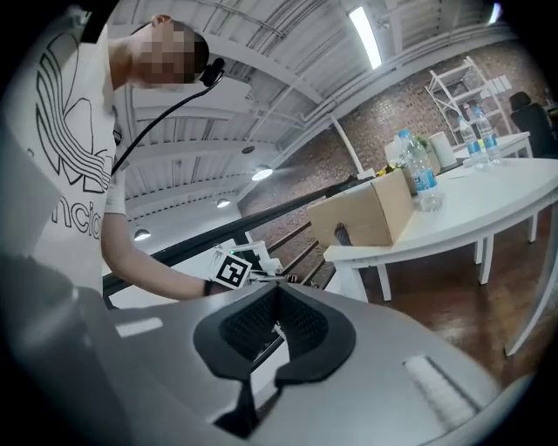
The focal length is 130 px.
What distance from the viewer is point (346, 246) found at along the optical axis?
1.051 ft

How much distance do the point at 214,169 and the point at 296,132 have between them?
7.646ft

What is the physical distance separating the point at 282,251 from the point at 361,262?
423.5 centimetres

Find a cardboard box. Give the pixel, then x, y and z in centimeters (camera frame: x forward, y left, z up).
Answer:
[362,219], at (24.8, -17.2, 0.2)

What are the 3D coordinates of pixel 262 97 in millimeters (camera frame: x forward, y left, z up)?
(1692, 270, 2001)

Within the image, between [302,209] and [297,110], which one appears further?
[302,209]

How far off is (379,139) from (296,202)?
2.479m

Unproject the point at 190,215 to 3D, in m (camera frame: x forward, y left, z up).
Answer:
(4.097, 3.099, 0.157)

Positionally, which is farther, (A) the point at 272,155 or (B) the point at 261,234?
(B) the point at 261,234

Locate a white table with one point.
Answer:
(488, 210)

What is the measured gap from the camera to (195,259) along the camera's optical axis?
3566 mm

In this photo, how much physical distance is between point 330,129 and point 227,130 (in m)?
2.159

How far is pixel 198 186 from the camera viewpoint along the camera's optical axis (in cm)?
332.9

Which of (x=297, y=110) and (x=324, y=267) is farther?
(x=324, y=267)

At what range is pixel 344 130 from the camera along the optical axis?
230.4 centimetres

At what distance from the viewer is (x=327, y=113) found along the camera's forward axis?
7.510 feet

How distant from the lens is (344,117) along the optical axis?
7.195 ft

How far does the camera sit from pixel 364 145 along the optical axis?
2.175 metres

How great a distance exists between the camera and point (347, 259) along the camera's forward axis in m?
0.298
